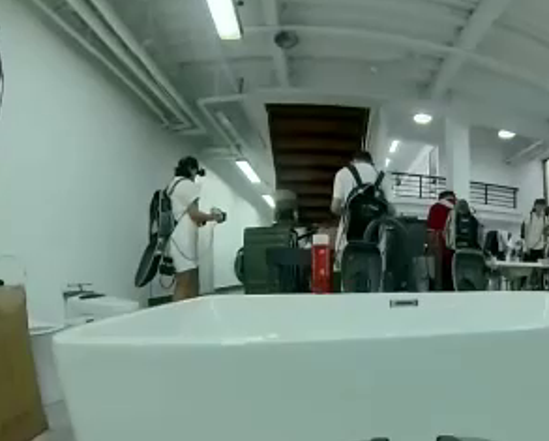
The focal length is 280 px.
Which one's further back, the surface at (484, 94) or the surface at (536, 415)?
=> The surface at (484, 94)
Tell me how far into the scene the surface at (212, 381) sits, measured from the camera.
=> 0.33 m
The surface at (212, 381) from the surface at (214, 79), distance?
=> 3.59 m
